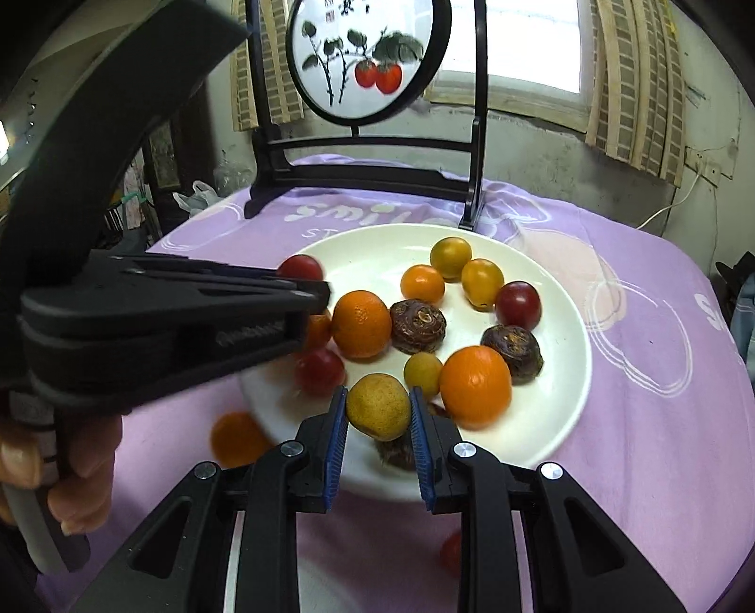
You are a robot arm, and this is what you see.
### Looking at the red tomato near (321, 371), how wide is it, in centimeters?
3.1

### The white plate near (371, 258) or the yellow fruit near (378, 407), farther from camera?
white plate

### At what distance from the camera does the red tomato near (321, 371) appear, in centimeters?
16.7

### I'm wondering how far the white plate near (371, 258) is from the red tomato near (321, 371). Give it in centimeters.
15.0

